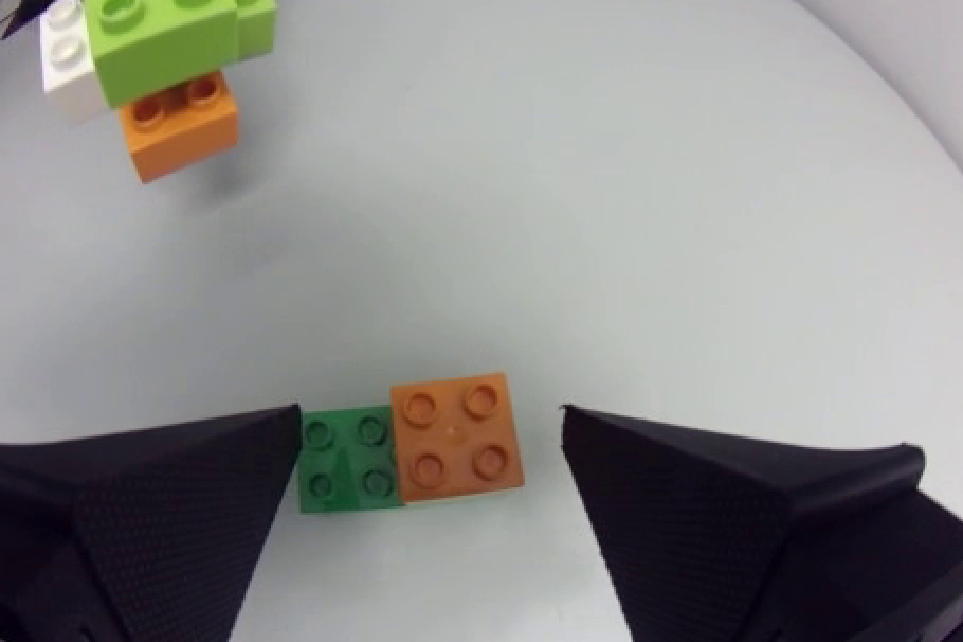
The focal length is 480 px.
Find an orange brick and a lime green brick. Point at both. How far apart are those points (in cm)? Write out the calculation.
Orange brick: pixel (449, 414), depth ≈ 12.3 cm
Lime green brick: pixel (257, 9), depth ≈ 9.9 cm
Gap in the image plane ≈ 11.2 cm
Depth gap = 12.3 - 9.9 = 2.4 cm
Total distance = √(gap in the image plane² + depth gap²) = √(11.2² + 2.4²) = 11.5 cm
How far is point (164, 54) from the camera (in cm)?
7.7
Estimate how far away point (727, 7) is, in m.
0.313
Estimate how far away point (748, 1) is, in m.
0.328
